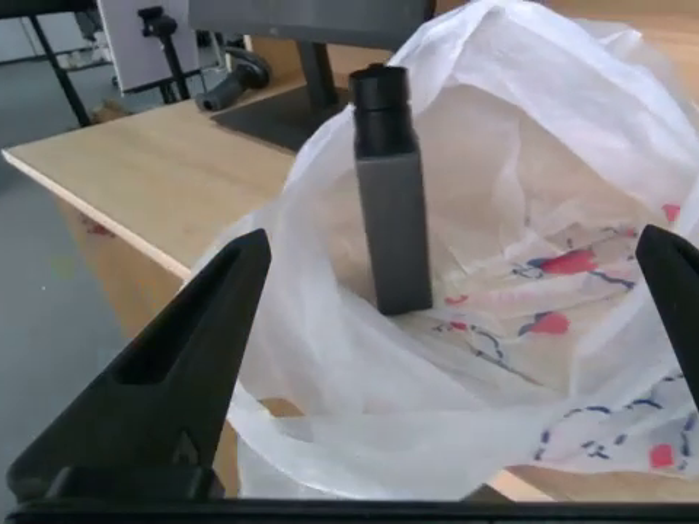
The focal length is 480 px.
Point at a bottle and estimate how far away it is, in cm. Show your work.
Position in the image: (392, 189)
Edge pixels: (377, 64), (404, 313)
Size in the image = √((404 - 377)² + (313 - 64)²) = 250 px
Real size ≈ 14.3 cm
Depth = focal length · real size / size in the image = 480 · 14.3 / 250 = 27.5 cm
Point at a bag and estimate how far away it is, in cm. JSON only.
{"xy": [615, 363], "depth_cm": 21.1}
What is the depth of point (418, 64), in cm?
33.9
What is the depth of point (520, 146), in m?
0.40
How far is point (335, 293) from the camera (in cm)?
26.4
